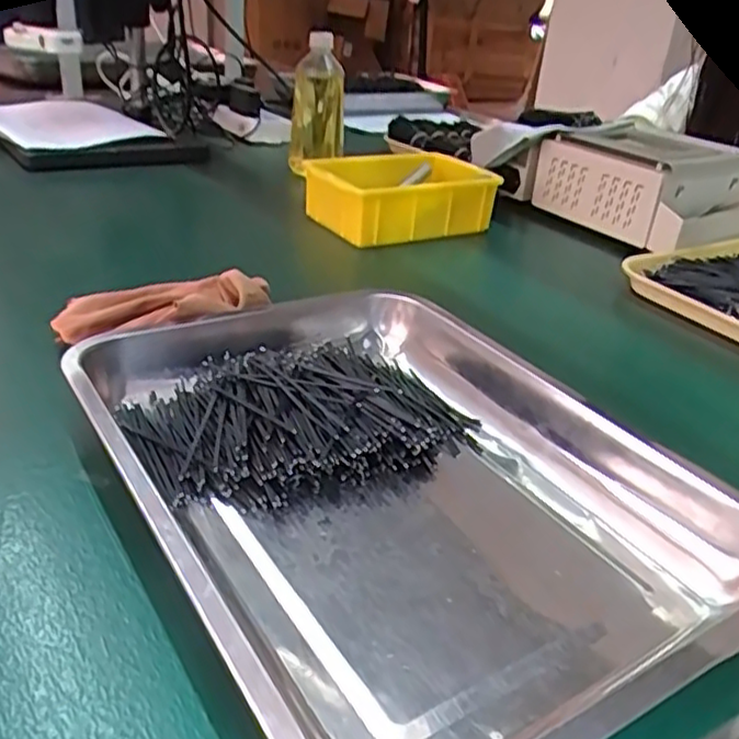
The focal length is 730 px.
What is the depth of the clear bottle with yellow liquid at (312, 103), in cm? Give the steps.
Opposite edges: (315, 30), (304, 175)
Physical size ≈ 19.4 cm
Apparent size = √((315 − 304)² + (175 − 30)²) = 145 px
Depth = focal length × physical size ÷ apparent size = 730 × 19.4 ÷ 145 = 97.7 cm
